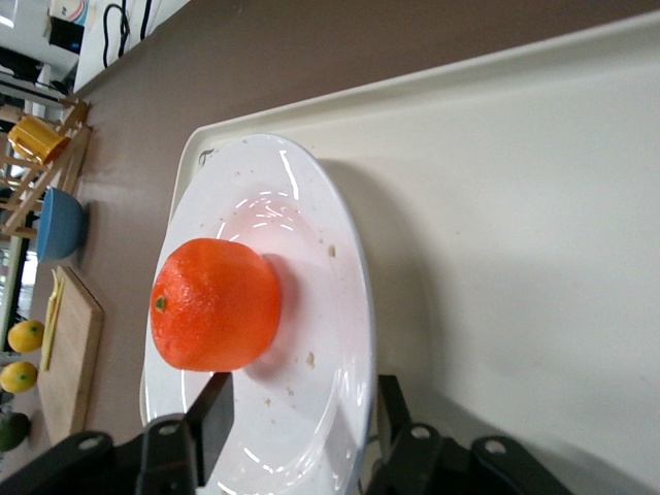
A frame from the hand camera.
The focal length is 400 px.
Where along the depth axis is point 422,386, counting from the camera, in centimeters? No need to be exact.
Point 422,386 sits about 16 cm away.
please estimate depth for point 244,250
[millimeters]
Close to 211 mm.
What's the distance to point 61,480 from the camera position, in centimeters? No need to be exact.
Looks like 9 cm.
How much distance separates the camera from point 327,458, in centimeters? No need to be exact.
Looks like 17 cm.
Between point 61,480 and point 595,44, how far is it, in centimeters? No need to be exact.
Roughly 19 cm in a straight line.
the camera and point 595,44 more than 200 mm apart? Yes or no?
No.
